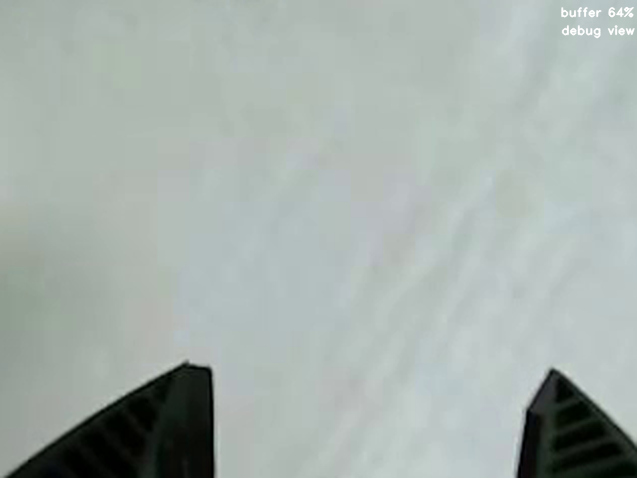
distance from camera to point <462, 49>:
200 mm
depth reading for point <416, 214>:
208 mm
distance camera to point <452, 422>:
221 mm
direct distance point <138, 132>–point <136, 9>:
26 mm
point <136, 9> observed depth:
195 mm
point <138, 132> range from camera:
200 mm
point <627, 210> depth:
211 mm
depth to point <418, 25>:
198 mm
